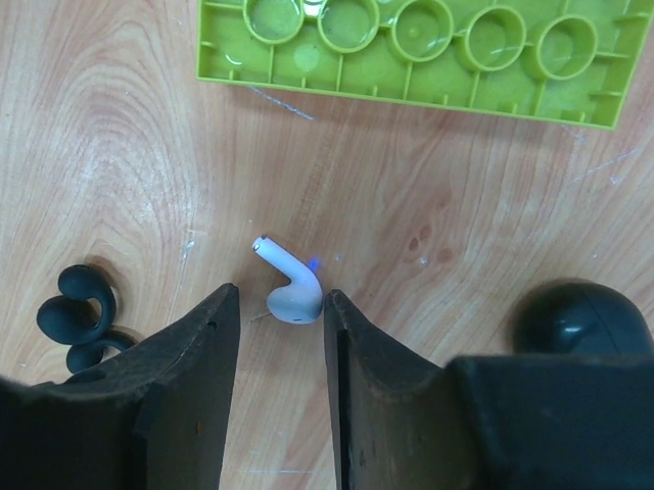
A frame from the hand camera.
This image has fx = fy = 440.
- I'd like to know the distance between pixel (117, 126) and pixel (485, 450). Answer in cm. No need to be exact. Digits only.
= 13
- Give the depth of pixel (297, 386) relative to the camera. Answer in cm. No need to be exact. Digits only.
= 16
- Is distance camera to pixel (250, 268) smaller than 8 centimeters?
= no
